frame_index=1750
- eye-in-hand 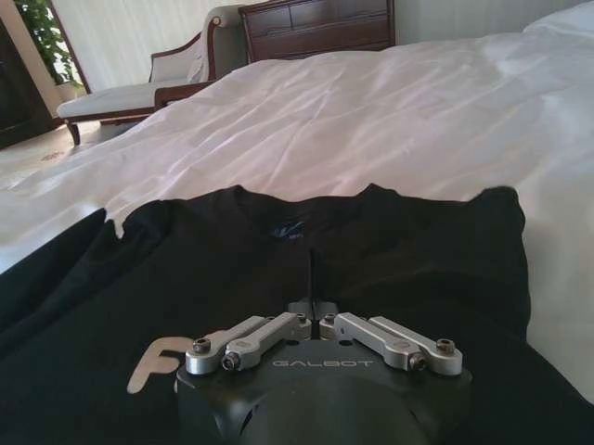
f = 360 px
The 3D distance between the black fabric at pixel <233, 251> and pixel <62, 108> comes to 3.82 m.
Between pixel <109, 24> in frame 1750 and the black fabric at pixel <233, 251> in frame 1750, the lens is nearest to the black fabric at pixel <233, 251> in frame 1750.
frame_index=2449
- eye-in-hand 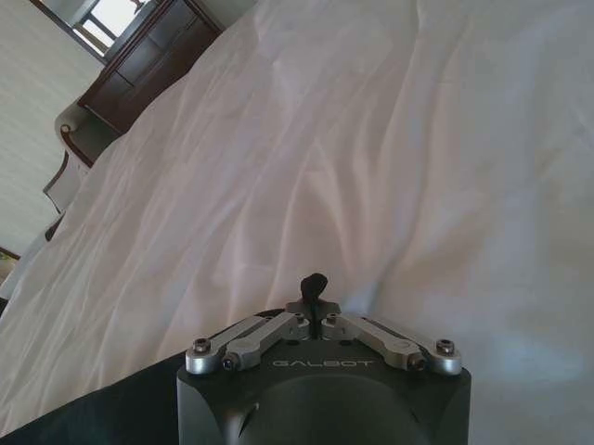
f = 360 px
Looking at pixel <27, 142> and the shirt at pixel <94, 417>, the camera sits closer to the shirt at pixel <94, 417>.
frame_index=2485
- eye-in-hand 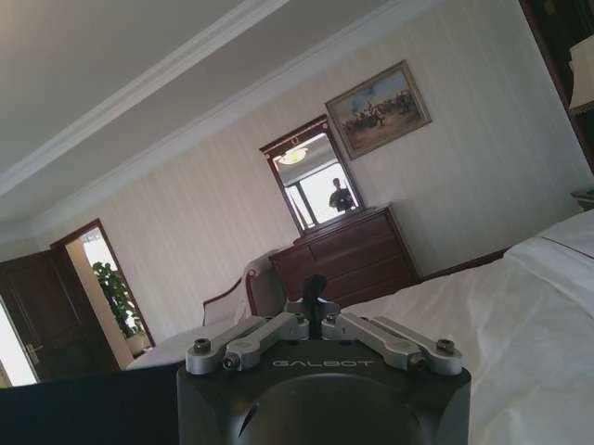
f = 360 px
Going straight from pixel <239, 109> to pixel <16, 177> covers 2.24 m.
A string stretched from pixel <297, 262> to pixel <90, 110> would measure 2.19 m.
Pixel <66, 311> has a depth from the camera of 4.51 m.
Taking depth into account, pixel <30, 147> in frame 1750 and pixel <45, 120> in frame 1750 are 0.77 m apart.
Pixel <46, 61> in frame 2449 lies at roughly 2.95 m from the camera.
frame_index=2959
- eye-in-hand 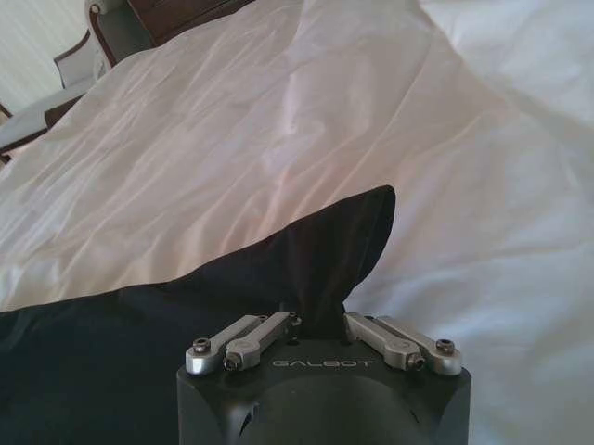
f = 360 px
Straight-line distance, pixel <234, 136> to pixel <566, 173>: 0.42 m.
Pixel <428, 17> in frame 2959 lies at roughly 0.61 m from the camera.
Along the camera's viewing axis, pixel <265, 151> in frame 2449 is 0.41 m out.
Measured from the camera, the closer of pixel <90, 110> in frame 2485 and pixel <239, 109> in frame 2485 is pixel <90, 110> in frame 2485.
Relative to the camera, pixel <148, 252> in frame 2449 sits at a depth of 0.45 m.
